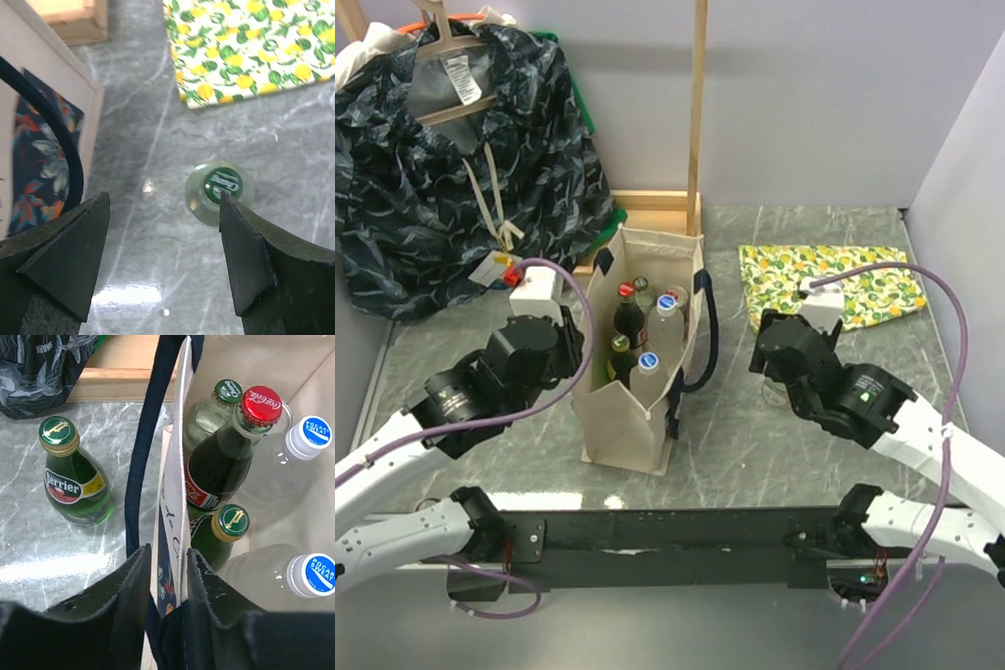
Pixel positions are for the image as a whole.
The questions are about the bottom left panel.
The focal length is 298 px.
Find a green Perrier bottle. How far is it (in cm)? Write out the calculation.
Location: (75, 476)
Edges: (45, 488), (93, 458)
Size in the image = sqrt((93 - 45)^2 + (488 - 458)^2) = 57 px
Real size ≈ 5.5 cm
Distance from the camera = focal length * real size / size in the image = 298 * 5.5 / 57 = 28.8 cm
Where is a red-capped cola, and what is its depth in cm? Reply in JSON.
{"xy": [260, 404], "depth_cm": 18.4}
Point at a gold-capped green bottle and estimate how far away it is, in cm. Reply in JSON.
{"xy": [231, 524], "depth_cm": 22.1}
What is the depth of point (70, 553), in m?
0.38
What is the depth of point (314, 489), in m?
0.31
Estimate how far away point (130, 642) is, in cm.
9.7
